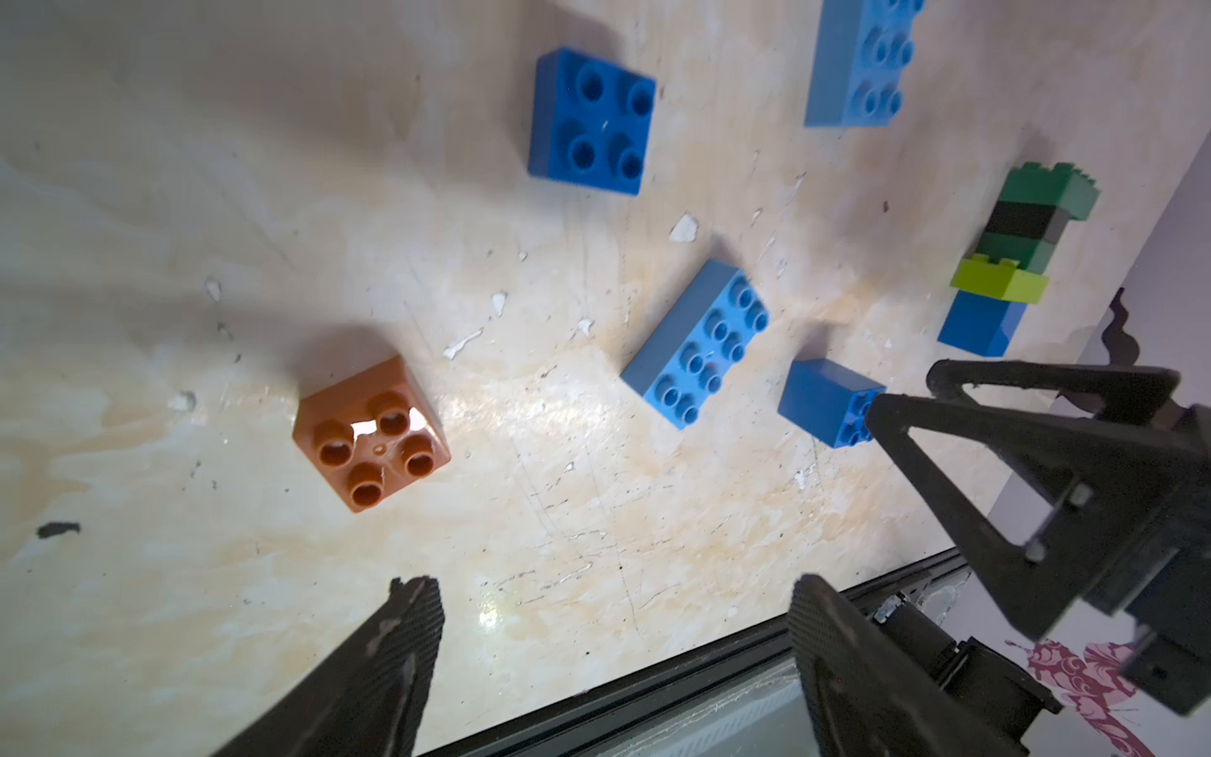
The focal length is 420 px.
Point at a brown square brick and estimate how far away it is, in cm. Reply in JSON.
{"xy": [370, 436], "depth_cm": 12.3}
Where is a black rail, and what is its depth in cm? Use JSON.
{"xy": [655, 680], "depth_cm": 29.6}
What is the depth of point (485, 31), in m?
0.12
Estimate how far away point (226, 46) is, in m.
0.10
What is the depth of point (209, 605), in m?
0.14
